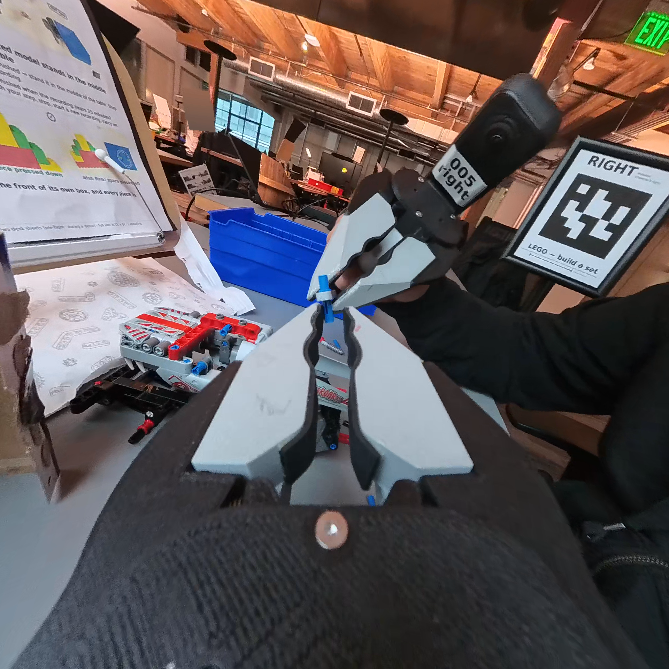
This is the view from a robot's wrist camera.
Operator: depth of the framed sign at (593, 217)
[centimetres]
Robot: From where the picture was taken, the framed sign at (593, 217) is about 65.8 centimetres away.
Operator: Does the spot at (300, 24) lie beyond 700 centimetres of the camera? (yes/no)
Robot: no
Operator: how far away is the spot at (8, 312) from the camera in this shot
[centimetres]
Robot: The z-distance from the camera to the spot at (8, 312) is 10.1 centimetres.
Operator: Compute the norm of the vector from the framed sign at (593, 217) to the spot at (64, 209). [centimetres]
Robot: The Euclidean distance from the framed sign at (593, 217) to the spot at (64, 209) measures 95.5 centimetres.
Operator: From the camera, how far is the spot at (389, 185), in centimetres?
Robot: The spot at (389, 185) is at a depth of 21.3 centimetres.
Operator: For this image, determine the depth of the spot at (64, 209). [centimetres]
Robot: In camera coordinates, the spot at (64, 209) has a depth of 24.8 centimetres.
